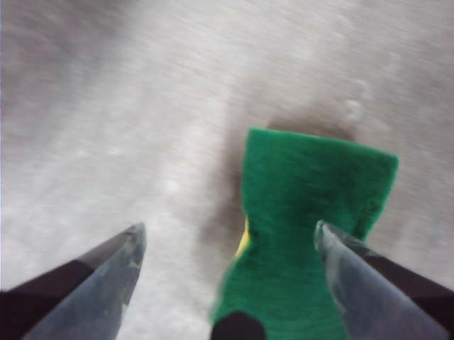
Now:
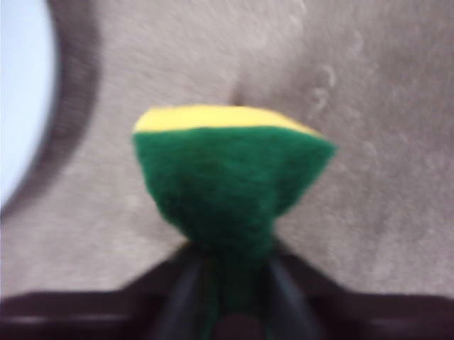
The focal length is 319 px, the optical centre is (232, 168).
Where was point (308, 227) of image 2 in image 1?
hidden
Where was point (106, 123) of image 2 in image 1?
[154, 111]
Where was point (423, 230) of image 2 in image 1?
[433, 240]
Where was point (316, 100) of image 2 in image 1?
[349, 110]
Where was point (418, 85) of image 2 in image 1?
[443, 108]
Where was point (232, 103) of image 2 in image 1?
[273, 106]
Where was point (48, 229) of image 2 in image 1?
[90, 202]
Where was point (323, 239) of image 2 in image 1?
hidden
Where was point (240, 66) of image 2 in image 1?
[282, 72]
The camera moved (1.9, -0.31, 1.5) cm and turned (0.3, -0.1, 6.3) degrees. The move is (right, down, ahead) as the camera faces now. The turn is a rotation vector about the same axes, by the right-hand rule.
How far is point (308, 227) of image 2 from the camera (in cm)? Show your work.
In image 1: hidden, so can't triangulate
Depth by eye: about 16.5 cm
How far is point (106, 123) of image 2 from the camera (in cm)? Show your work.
In image 1: (154, 111)
Lens distortion: small
With the camera's turn undone = (154, 111) rotated by (-0.3, 0.1, -6.3) degrees = (149, 122)
Parallax in x = 149 - 106 = 43 px
Pixels from centre = 149 - 232 = -83 px
Depth = (focal length * move right - pixels from centre * move ahead) / parallax = (319 * 1.9 - (-83) * 1.5) / 43 = (606.1 - (-124.5)) / 43 = 730.6 / 43 = 17.0 cm
